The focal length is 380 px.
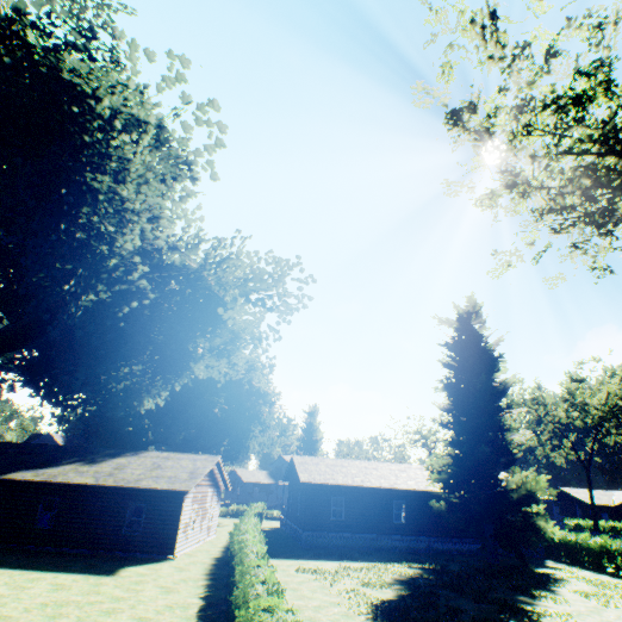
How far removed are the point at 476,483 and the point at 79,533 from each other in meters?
26.0

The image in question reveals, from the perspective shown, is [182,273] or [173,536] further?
[173,536]

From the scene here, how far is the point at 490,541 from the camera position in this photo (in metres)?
26.3

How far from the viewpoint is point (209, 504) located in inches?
1063

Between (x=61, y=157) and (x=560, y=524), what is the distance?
80.3 meters

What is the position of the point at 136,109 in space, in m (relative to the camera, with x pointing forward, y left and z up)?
(14.40, 6.34, 7.27)

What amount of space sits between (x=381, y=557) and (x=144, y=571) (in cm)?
1568

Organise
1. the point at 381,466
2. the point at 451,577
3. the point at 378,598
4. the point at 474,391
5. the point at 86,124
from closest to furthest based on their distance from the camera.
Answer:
the point at 86,124, the point at 378,598, the point at 451,577, the point at 474,391, the point at 381,466

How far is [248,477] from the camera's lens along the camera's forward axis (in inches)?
2803

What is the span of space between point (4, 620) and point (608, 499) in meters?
77.0

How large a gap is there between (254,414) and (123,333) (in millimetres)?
26158

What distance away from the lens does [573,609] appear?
50.9 ft

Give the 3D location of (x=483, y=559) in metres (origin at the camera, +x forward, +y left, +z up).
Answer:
(26.98, -12.73, -18.43)

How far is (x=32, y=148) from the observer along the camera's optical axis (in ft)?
49.5

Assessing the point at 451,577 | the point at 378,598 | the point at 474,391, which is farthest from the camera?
the point at 474,391

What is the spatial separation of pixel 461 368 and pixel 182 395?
24.3 metres

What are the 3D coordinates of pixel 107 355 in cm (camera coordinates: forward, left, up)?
(1939, 1030, -235)

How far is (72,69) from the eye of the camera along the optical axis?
48.5ft

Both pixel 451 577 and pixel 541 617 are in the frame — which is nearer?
pixel 541 617

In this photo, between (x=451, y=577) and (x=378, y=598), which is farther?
(x=451, y=577)

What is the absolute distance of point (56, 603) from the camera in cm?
1243

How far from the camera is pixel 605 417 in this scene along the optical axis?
47.2 meters

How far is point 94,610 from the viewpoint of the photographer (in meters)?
12.0
